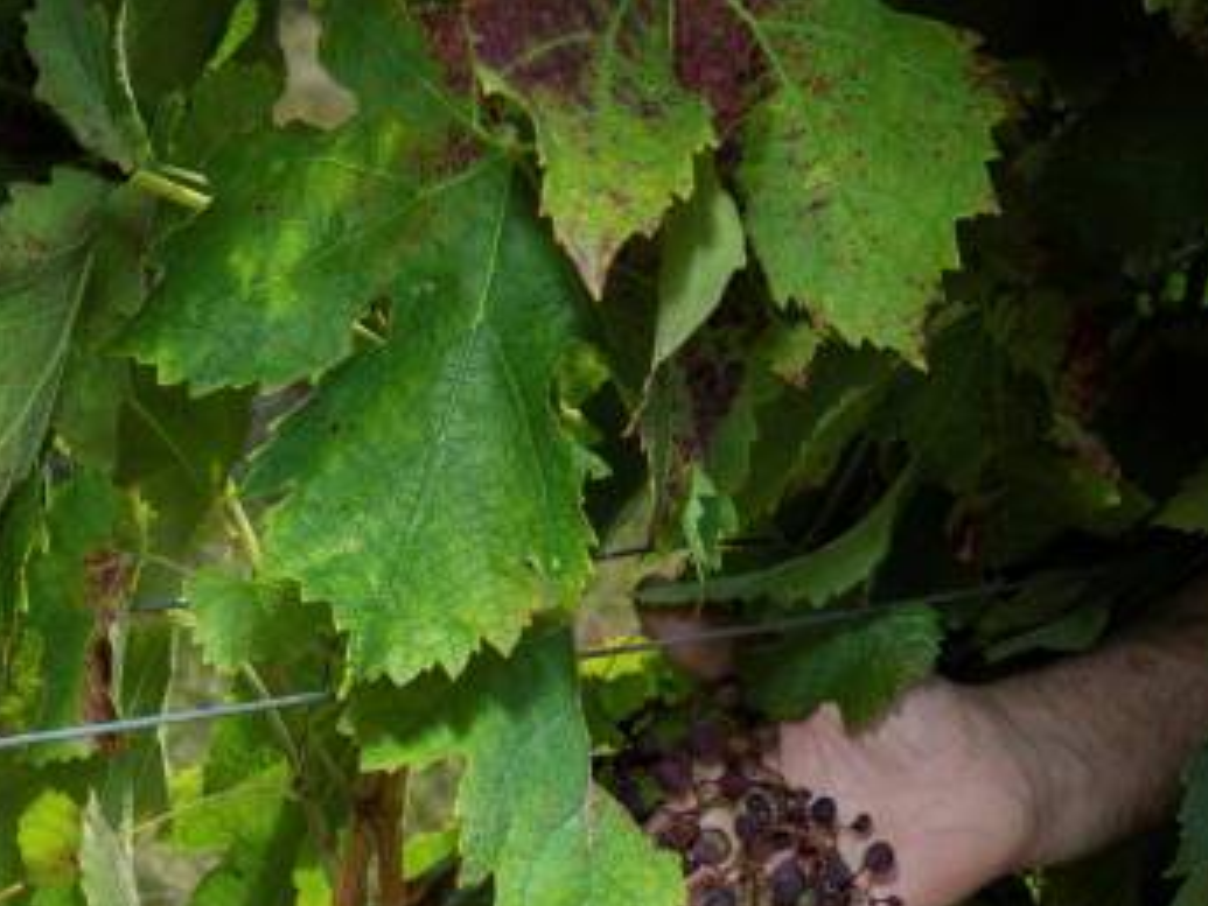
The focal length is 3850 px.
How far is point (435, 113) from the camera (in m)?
0.929
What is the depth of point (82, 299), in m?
0.966
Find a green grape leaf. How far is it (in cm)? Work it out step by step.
Pixel: (442, 453)
Opposite edges: (386, 676), (509, 173)
Size in pixels = √((509 − 386)² + (676 − 173)²) = 518 px
Actual size ≈ 12.7 cm
Depth = focal length × actual size / size in pixels = 3850 × 12.7 / 518 = 94.4 cm
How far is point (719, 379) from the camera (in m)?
0.980
